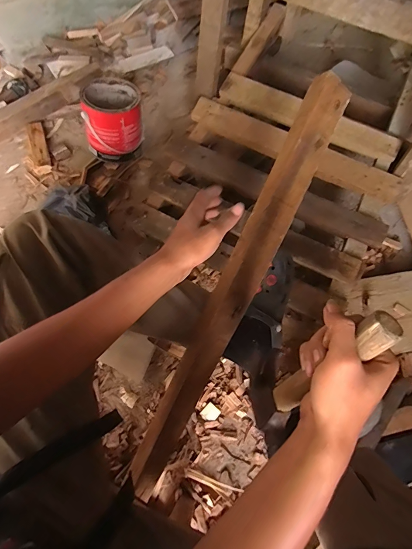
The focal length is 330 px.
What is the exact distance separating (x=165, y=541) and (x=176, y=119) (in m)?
1.02

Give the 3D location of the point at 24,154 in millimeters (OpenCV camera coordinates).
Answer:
(-534, -353, 973)

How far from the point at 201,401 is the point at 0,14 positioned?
1308mm

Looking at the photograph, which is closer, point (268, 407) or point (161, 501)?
point (268, 407)

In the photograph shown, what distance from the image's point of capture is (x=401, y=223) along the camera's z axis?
0.89 meters

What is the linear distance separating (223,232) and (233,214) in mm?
34

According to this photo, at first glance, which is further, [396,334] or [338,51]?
[338,51]

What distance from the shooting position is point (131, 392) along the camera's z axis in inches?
29.26

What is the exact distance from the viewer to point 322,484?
0.873ft

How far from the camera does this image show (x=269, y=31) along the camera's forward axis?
33.39 inches

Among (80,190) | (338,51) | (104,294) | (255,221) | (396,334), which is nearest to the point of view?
(396,334)

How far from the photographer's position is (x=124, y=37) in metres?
1.13

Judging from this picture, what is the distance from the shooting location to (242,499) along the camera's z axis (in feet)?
1.01

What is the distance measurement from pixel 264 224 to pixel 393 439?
1.738 feet

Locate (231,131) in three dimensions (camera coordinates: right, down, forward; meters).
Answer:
(0.065, -0.356, 0.821)

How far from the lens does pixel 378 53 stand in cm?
111.9

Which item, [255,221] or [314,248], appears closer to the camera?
[255,221]

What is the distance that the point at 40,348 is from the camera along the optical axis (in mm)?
342

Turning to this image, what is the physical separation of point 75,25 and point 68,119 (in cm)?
39.4

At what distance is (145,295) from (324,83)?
436 millimetres

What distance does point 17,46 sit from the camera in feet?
3.54

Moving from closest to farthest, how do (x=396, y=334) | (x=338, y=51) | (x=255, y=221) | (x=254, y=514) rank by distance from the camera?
1. (x=396, y=334)
2. (x=254, y=514)
3. (x=255, y=221)
4. (x=338, y=51)

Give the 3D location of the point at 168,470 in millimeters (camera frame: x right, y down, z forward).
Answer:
(-76, 400, 676)
